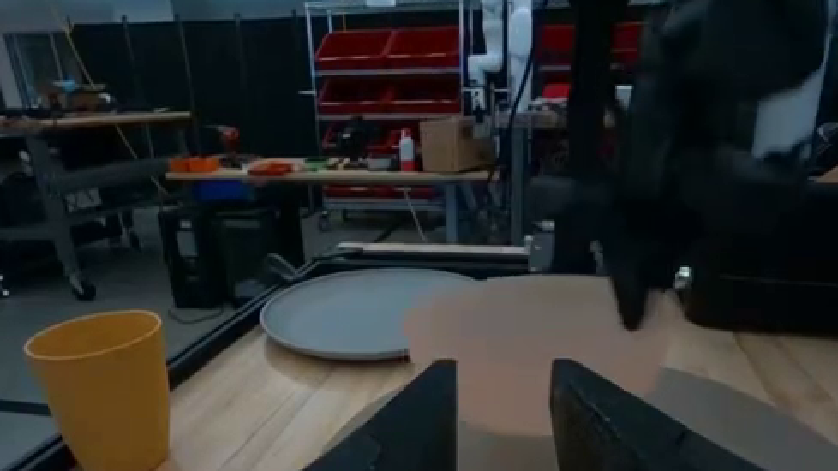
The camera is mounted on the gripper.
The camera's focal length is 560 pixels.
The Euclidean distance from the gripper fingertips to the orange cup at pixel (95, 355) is 334 millimetres.
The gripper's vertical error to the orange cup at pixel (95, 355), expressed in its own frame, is 97 millimetres down.
